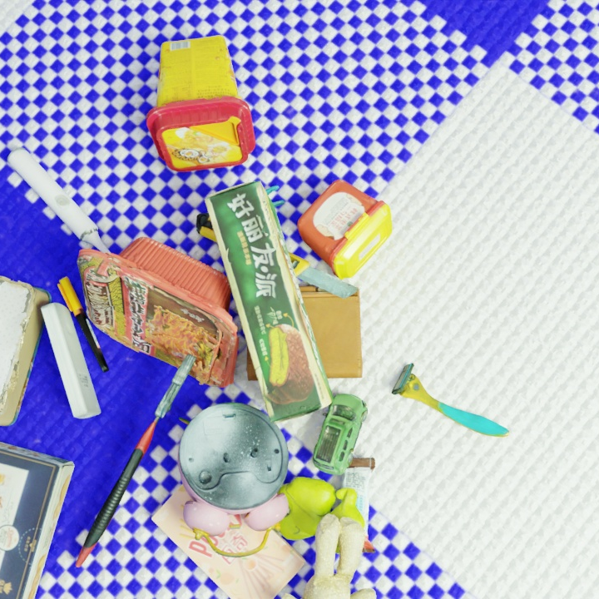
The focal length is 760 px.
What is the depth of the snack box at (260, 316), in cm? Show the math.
Edges: (234, 186), (304, 415)
True span parallel to the image plane ≈ 25.1 cm
Span in pixels = √((304 - 234)² + (415 - 186)²) = 239 px
Distance = focal length × true span / span in pixels = 760 × 25.1 / 239 = 79.8 cm
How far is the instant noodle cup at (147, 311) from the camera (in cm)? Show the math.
Edges: (77, 262), (238, 341)
True span parallel to the image plane ≈ 19.5 cm
Span in pixels = √((238 - 77)² + (341 - 262)²) = 179 px
Distance = focal length × true span / span in pixels = 760 × 19.5 / 179 = 82.8 cm
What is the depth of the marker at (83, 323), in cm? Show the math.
Edges: (60, 278), (107, 371)
True span parallel to the image plane ≈ 12.1 cm
Span in pixels = √((107 - 60)² + (371 - 278)²) = 104 px
Distance = focal length × true span / span in pixels = 760 × 12.1 / 104 = 88.4 cm
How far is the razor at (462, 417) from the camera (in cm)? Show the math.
Edges: (398, 378), (508, 431)
True span parallel to the image plane ≈ 13.6 cm
Span in pixels = √((508 - 398)² + (431 - 378)²) = 122 px
Distance = focal length × true span / span in pixels = 760 × 13.6 / 122 = 84.7 cm
